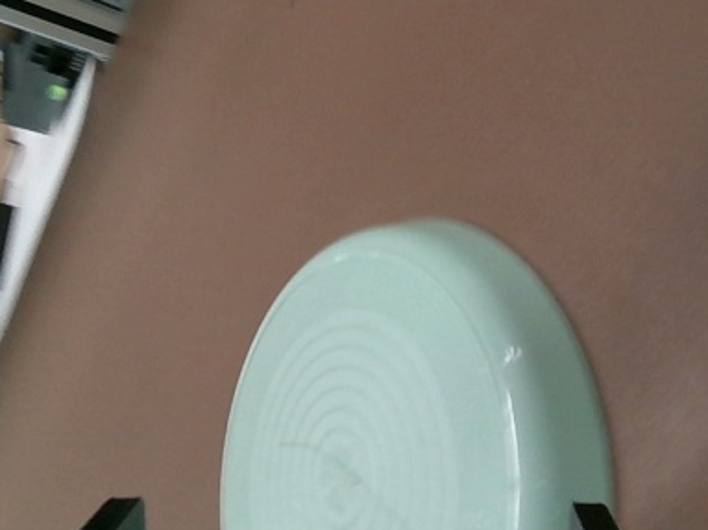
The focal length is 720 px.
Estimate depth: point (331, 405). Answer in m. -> approx. 0.239 metres
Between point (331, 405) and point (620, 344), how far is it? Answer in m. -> approx. 0.099 metres
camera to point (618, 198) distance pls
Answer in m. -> approx. 0.189 metres
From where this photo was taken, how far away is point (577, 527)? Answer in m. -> approx. 0.137 metres
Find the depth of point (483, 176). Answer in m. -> approx. 0.233 metres
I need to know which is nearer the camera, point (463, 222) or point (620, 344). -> point (620, 344)
